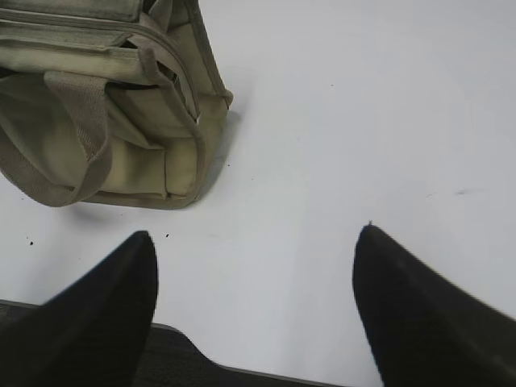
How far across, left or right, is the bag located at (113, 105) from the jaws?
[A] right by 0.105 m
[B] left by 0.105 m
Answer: [B]
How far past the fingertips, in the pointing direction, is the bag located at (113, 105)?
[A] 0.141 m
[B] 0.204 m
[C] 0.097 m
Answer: [B]
